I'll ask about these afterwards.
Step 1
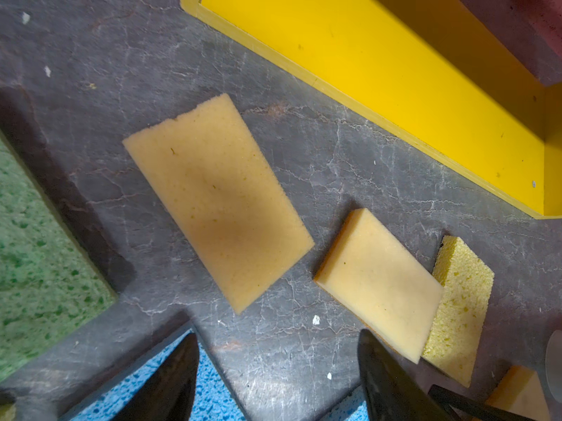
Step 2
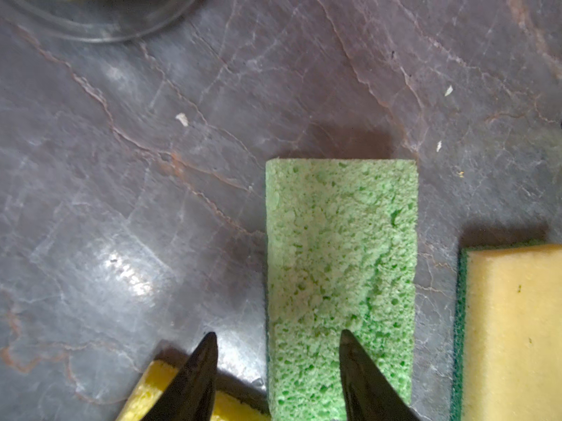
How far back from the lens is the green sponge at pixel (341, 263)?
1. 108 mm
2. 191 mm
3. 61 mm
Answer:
1.
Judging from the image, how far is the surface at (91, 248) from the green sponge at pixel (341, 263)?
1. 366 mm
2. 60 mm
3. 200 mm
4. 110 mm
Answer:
4.
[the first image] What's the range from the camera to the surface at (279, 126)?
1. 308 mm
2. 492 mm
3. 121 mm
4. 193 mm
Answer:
4.
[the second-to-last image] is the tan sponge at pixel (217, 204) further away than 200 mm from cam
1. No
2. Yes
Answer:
1.
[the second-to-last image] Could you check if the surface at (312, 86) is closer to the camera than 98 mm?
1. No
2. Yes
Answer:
1.
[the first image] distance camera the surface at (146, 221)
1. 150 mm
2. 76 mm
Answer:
1.
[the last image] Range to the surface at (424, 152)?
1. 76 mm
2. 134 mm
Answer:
2.
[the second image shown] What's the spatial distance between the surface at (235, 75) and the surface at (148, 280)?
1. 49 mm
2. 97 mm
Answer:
2.
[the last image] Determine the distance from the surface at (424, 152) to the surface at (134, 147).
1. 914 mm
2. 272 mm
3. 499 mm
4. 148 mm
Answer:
4.
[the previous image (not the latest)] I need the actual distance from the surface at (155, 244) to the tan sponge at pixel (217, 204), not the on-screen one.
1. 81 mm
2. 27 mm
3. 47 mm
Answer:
3.
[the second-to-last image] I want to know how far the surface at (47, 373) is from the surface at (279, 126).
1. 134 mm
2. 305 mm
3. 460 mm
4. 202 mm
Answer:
4.
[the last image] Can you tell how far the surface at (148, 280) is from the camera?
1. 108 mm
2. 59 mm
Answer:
1.
